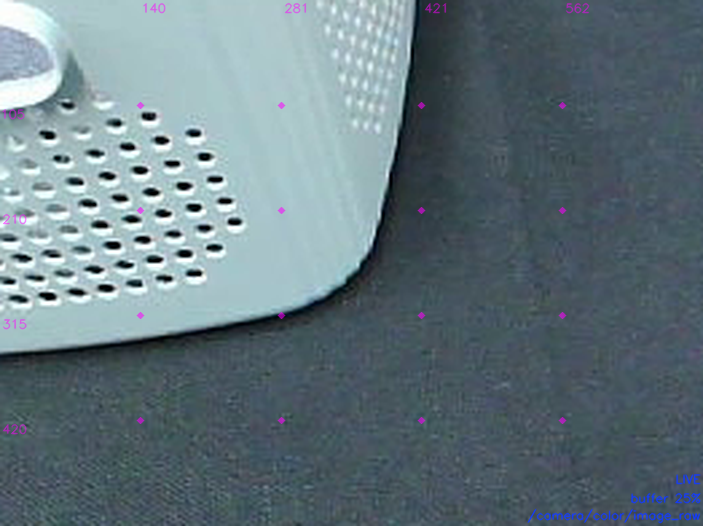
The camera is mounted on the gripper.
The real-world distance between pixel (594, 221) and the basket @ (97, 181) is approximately 17.2 centimeters.
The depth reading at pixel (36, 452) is 46.4 centimeters.
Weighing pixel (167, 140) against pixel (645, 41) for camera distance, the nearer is pixel (167, 140).
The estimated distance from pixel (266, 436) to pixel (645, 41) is 22.8 centimeters.
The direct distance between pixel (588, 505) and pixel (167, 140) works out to 16.9 centimeters.
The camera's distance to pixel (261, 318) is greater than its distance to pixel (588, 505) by 8.3 centimeters.
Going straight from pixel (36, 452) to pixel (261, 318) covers 8.7 centimeters.
